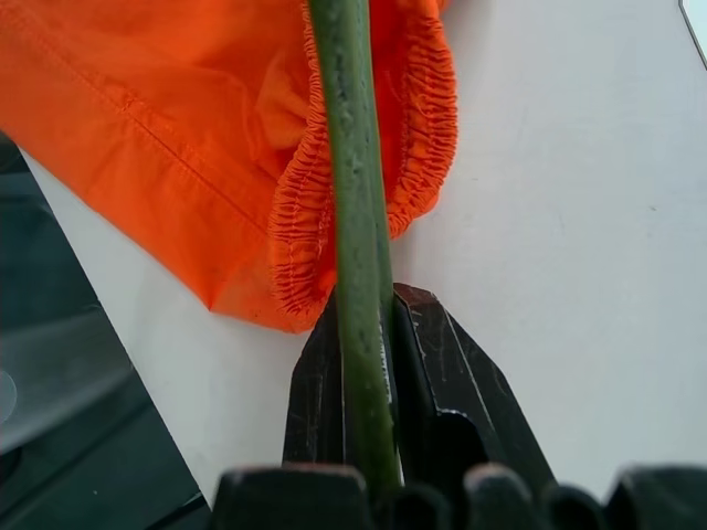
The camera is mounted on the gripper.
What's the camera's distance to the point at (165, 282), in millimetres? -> It's 210 mm away.
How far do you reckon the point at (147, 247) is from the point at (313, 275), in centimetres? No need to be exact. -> Somewhere around 12 cm.
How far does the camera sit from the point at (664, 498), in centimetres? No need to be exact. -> The depth is 5 cm.
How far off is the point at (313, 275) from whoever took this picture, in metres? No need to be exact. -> It's 0.12 m away.
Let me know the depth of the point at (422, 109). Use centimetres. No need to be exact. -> Estimated at 11 cm.
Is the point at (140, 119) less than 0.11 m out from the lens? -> Nope.
